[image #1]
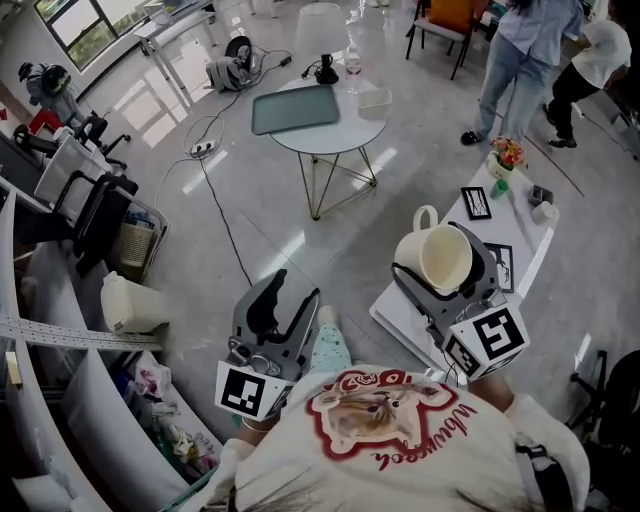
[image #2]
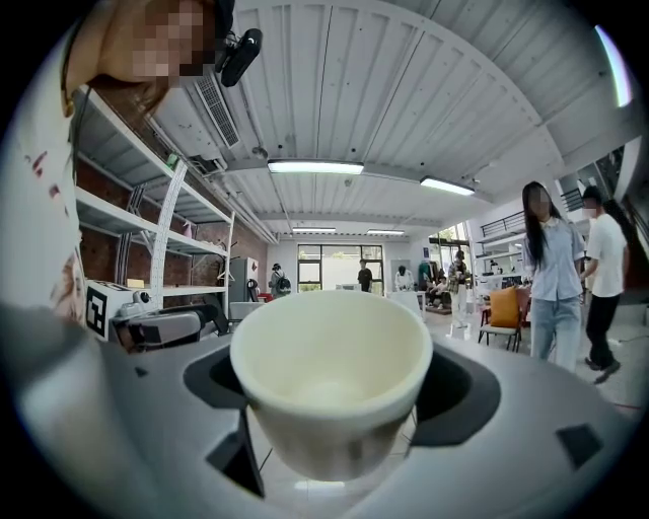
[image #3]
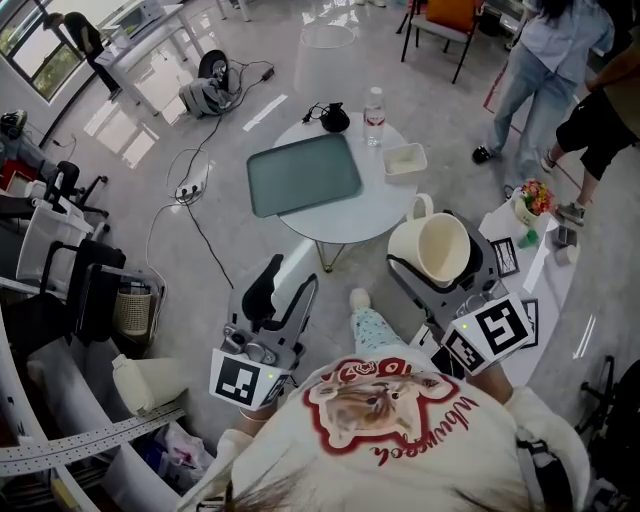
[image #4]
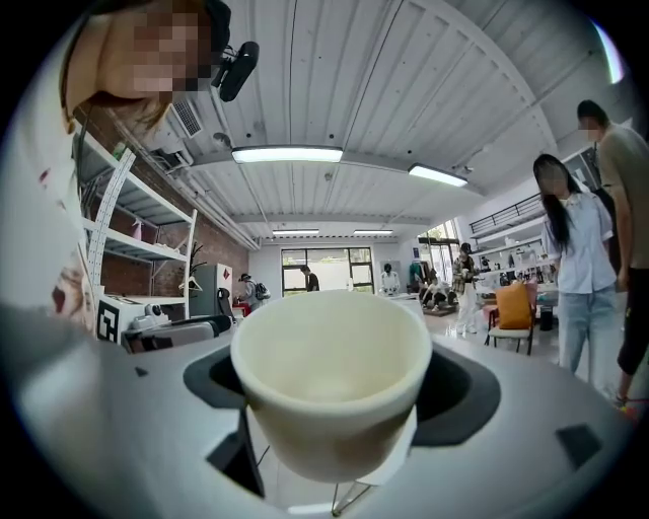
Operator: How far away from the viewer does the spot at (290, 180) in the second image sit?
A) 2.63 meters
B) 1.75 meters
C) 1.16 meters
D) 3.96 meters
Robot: A
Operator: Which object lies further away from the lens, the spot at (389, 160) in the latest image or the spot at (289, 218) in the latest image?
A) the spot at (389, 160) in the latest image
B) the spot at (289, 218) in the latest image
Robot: B
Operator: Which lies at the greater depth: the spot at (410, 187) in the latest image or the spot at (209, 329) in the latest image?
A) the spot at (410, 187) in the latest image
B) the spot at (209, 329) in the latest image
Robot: A
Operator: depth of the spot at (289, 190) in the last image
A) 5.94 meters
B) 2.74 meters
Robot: B
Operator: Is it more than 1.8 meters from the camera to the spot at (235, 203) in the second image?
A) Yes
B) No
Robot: A
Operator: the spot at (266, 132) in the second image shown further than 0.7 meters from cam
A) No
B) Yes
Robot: B
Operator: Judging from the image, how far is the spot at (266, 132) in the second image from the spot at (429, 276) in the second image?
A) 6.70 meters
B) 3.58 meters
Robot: A
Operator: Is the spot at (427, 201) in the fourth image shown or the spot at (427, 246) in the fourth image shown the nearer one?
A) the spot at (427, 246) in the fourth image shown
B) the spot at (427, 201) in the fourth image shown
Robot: B
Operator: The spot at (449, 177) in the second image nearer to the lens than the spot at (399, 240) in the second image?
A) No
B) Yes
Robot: B
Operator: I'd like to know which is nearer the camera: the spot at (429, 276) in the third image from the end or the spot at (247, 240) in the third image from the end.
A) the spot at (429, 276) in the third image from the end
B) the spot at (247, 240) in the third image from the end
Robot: B
